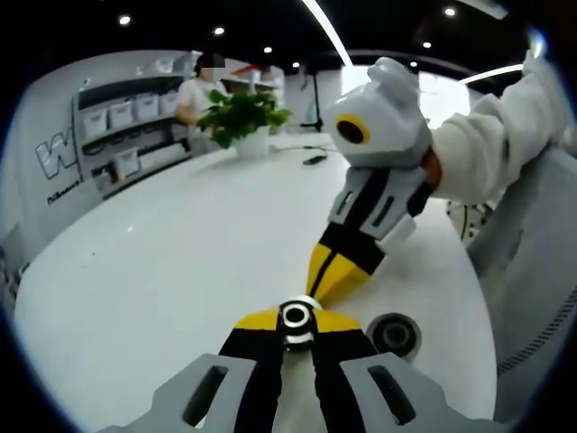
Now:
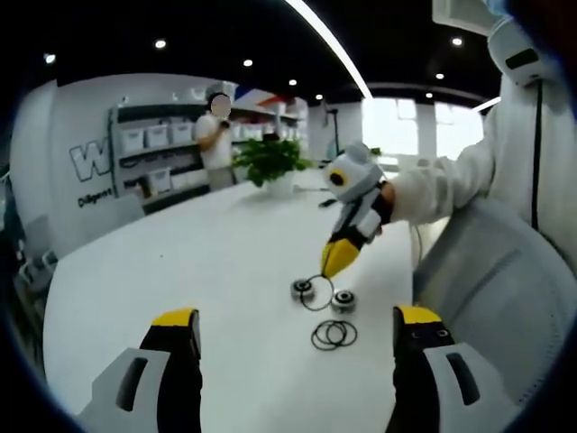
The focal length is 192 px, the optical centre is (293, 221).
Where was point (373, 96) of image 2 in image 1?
[354, 63]
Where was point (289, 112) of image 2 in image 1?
[264, 80]
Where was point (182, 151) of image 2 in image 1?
[150, 128]
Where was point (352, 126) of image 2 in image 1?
[330, 94]
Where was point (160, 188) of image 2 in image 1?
[128, 170]
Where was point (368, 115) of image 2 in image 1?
[347, 83]
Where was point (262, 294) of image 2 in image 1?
[213, 333]
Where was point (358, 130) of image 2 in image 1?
[338, 97]
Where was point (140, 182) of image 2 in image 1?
[107, 168]
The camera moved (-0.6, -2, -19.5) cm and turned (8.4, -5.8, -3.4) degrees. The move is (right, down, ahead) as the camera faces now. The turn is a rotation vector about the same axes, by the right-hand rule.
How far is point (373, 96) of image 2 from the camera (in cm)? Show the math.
Same point in image 1: (354, 63)
Lens distortion: too large to triangulate
Estimated depth ≈ 418.3 cm
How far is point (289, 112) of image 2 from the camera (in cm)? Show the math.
Same point in image 1: (264, 80)
Lens distortion: too large to triangulate
Estimated depth ≈ 391.9 cm
